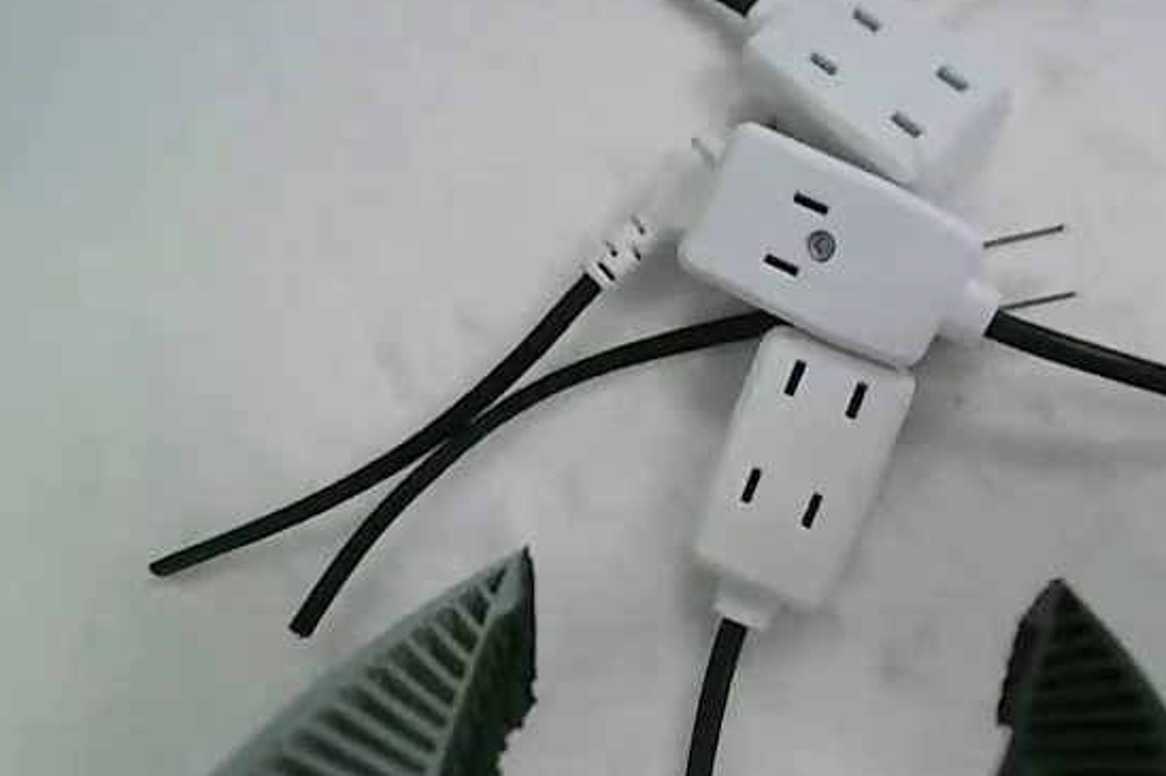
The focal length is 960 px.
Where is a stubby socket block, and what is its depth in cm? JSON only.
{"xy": [879, 79], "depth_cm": 18.3}
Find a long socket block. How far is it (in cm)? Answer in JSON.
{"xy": [803, 460], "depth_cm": 17.6}
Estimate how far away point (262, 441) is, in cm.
22.6
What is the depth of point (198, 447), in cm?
23.0
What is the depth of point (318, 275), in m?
0.230
